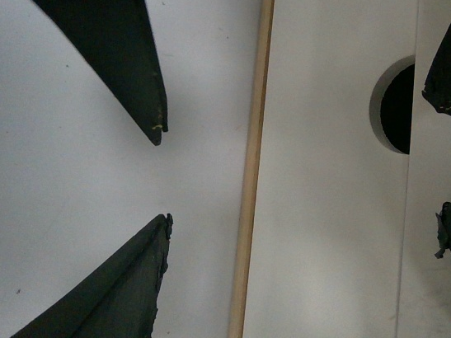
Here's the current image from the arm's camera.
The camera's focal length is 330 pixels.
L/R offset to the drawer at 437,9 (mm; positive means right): +54
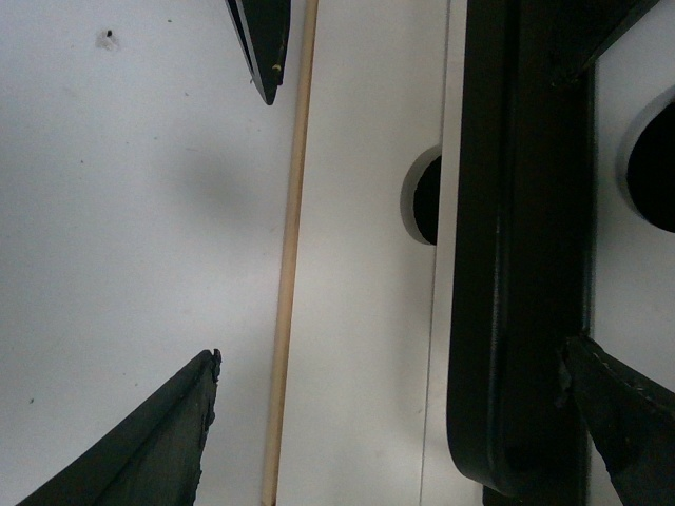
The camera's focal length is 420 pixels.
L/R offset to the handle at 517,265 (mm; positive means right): +36
